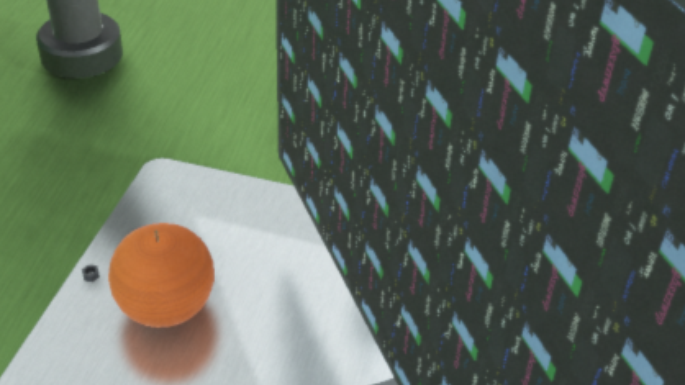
the surface at 344,95 compared to the surface at 515,357, nearer: The surface at 515,357.
the surface at 625,321 range from camera: 34.0 cm.
camera-to-surface at 336,131 distance: 61.0 cm.
depth at the surface at 421,238: 51.1 cm.
the surface at 166,279 observed depth: 68.7 cm.
the surface at 372,362 depth: 71.7 cm.
Euclidean the surface at 336,131–the surface at 625,321: 30.3 cm.
